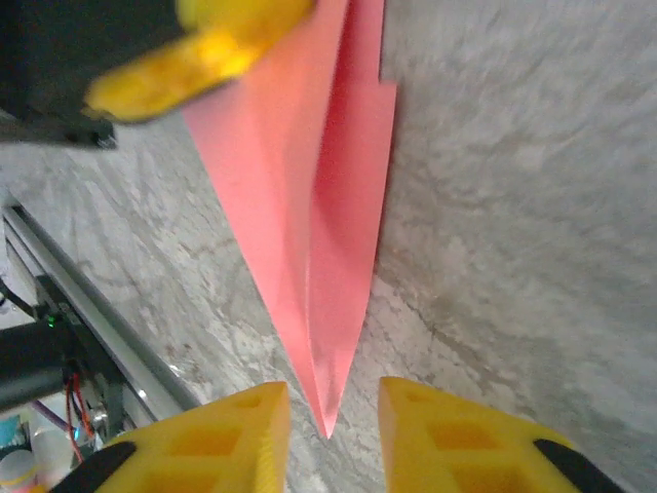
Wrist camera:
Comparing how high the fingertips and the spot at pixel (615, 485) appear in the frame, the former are higher.
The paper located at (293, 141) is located 7 cm from the end effector's fingertips.
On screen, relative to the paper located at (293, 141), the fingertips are lower.
